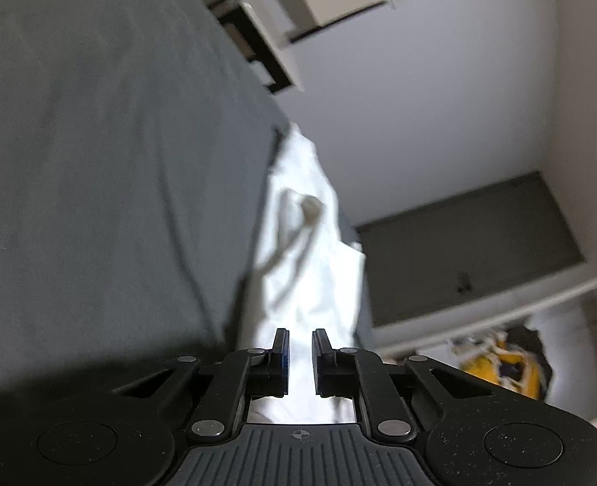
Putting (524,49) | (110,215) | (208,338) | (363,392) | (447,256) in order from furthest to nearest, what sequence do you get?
(447,256) → (524,49) → (208,338) → (110,215) → (363,392)

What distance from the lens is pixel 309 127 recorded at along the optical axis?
1.778m

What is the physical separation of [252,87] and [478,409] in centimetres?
38.0

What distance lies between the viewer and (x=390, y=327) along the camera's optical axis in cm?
216.7

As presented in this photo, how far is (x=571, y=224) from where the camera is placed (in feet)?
6.034

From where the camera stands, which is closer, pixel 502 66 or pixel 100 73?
pixel 100 73

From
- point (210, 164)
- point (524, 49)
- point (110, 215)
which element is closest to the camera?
point (110, 215)

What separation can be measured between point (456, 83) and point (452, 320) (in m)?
1.557

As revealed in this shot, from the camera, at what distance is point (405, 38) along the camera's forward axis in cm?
131.1

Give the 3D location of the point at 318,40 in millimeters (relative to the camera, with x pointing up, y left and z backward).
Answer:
(978, -93, -1316)

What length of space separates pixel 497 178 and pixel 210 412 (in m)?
2.740

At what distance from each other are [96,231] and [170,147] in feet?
0.259

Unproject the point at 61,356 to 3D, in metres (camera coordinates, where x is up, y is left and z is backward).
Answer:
(-0.035, 0.077, -0.078)

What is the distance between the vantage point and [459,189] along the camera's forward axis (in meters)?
2.299

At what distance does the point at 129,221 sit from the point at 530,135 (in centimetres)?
258.9

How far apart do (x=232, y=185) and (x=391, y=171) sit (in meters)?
2.064

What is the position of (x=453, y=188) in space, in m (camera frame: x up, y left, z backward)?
(0.442, -1.220, -2.294)

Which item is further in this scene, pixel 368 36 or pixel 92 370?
pixel 368 36

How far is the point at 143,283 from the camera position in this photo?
0.422 ft

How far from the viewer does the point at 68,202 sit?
0.319 ft

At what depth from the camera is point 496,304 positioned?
1.926 meters

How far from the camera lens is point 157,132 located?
16.0cm

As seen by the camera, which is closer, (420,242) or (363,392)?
(363,392)
